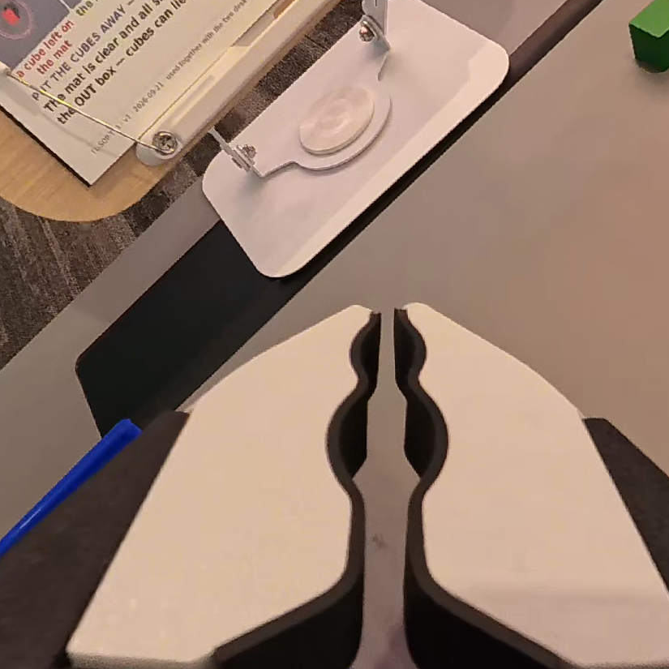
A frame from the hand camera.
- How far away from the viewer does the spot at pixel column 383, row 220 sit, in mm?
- 433mm from the camera.
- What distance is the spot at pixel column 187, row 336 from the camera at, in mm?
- Roughly 482mm from the viewpoint.
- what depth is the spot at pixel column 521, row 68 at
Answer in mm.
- About 431mm.
